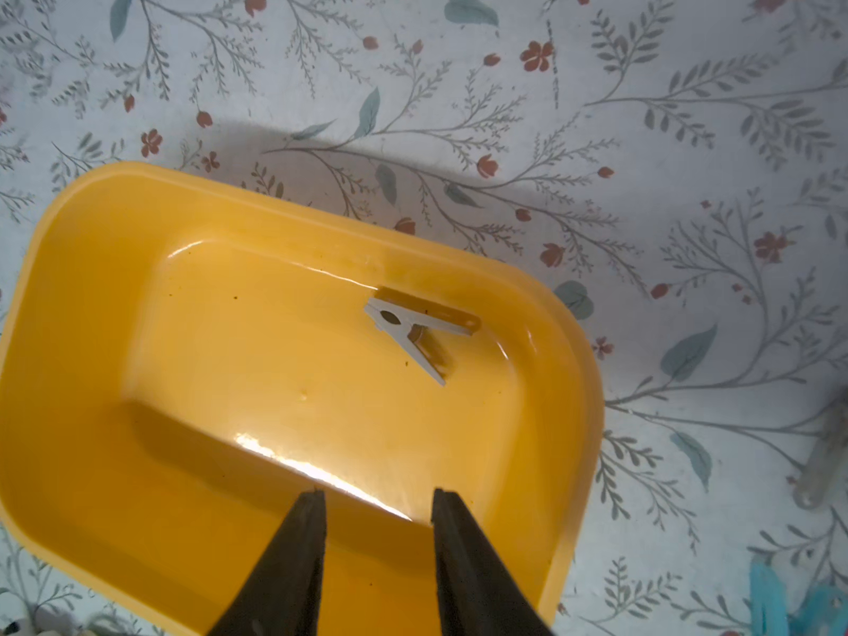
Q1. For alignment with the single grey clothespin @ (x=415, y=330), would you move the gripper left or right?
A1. right

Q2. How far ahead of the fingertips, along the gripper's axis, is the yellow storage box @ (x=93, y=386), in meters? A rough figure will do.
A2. 0.10 meters

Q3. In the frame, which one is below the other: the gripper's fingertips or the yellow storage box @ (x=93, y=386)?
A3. the gripper's fingertips

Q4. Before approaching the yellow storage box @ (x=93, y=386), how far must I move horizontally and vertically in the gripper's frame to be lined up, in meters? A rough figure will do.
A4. 0.16 meters left and 0.04 meters down

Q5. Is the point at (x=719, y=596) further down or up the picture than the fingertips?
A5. down

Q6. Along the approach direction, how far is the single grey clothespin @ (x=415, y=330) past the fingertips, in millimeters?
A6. 105 millimeters

